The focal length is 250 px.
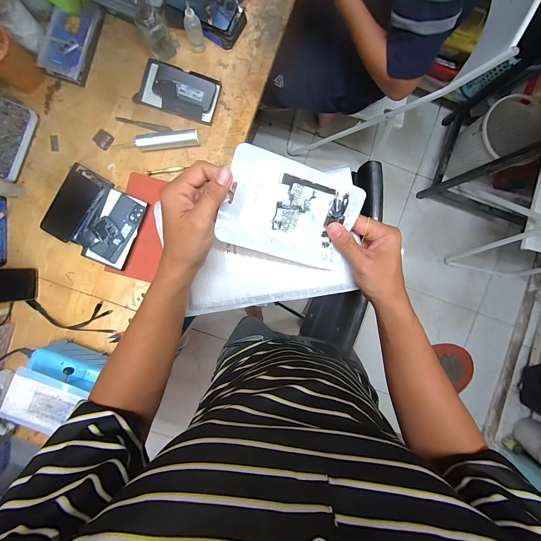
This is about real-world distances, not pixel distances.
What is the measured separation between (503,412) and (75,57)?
2141mm

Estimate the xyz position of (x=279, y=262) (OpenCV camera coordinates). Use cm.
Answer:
(1.2, -1.1, 33.5)

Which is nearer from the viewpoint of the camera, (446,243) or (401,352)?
(401,352)

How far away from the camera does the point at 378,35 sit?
553 millimetres

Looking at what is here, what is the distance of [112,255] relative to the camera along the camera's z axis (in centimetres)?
59.7

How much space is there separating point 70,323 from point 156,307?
498 millimetres

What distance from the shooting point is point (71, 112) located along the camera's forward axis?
0.579m

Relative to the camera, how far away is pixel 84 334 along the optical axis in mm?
607

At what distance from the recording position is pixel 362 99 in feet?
2.743

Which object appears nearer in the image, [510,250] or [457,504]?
[457,504]

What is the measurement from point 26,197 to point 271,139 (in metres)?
1.054

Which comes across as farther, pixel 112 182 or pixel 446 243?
pixel 446 243

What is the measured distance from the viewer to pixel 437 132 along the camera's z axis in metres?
1.272

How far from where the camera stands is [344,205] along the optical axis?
0.297 metres

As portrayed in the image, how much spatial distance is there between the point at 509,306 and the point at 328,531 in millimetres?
1730

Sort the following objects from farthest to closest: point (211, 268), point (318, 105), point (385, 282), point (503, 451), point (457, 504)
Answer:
point (503, 451)
point (318, 105)
point (211, 268)
point (385, 282)
point (457, 504)

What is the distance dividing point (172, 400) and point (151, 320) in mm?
1192

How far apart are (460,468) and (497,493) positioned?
0.039m

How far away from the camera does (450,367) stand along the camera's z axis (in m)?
1.325

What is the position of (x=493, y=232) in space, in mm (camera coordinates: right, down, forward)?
(1179, -202, 1314)

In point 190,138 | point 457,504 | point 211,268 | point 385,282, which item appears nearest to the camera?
point 457,504

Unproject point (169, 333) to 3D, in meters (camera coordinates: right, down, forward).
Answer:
(-0.122, 0.076, 0.299)

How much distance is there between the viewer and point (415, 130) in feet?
4.036
